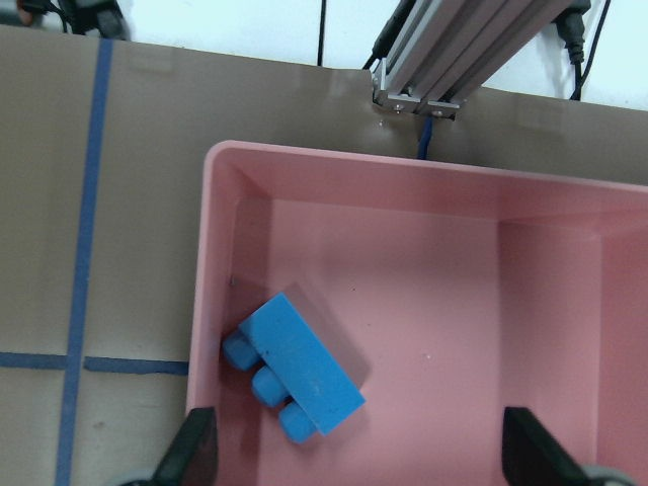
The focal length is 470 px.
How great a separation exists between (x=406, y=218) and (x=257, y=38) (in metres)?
0.227

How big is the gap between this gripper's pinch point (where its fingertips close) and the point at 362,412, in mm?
204

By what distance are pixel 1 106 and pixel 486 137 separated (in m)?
0.368

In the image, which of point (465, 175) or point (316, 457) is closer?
point (465, 175)

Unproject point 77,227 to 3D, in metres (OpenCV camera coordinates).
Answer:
(-0.179, -0.013, 0.337)

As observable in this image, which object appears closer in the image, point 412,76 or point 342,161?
point 342,161

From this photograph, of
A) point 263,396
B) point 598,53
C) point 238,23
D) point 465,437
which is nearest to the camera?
point 263,396

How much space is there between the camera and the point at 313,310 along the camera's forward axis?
35.3 cm

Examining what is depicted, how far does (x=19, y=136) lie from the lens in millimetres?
337

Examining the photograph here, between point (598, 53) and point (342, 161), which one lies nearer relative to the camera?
point (342, 161)

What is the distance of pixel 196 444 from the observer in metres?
0.123

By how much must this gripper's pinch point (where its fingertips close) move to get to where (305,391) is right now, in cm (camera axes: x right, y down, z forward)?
(-2.7, 4.1, 15.4)

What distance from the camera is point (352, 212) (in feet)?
1.191

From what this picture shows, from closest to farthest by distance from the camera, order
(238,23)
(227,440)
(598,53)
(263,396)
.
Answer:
(263,396), (227,440), (238,23), (598,53)

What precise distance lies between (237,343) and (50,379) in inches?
5.37

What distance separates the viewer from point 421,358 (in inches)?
14.25

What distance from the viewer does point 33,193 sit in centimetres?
33.5

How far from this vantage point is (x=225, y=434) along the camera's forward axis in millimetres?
336

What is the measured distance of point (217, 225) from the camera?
281mm

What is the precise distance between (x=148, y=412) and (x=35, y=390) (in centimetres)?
7.8

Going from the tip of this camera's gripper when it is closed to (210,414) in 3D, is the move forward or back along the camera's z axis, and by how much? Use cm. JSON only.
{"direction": "back", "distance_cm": 2.2}

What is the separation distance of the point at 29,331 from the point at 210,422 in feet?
0.849

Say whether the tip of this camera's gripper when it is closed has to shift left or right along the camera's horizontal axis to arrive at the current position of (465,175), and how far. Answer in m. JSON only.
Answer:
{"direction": "right", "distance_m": 0.070}

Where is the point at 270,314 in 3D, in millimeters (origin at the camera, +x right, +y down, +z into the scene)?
(-38, 47, 315)

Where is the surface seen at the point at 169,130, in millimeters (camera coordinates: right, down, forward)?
(-117, -86, 351)

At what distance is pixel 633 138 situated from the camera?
1.326 feet

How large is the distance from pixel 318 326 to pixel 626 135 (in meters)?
0.311
